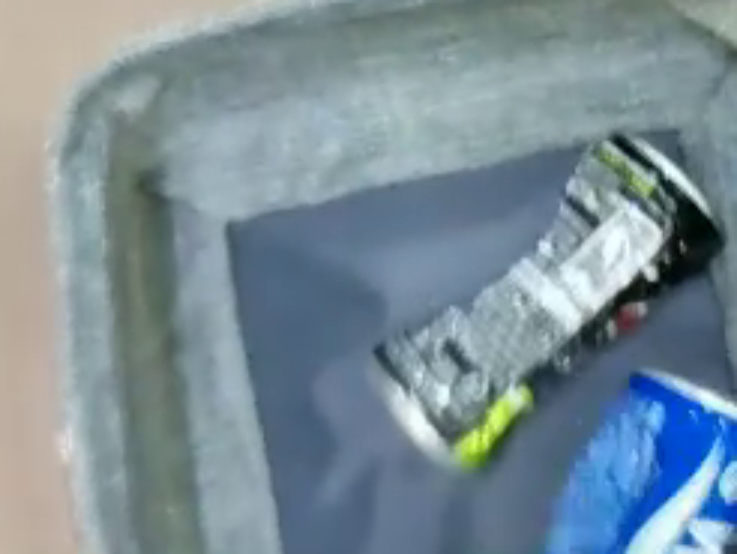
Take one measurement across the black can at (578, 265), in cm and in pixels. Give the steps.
Actual size ~ 11.2 cm
Opposite edges: (398, 426), (685, 171)
Size in pixels = sqrt((685 - 398)**2 + (426 - 171)**2) = 384 px
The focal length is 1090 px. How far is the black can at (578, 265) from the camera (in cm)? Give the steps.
Depth = focal length * actual size / size in pixels = 1090 * 11.2 / 384 = 31.8 cm
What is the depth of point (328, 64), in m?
0.343
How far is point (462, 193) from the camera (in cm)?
36.7
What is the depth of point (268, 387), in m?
0.366
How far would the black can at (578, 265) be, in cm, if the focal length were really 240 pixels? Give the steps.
Depth = focal length * actual size / size in pixels = 240 * 11.2 / 384 = 7.0 cm
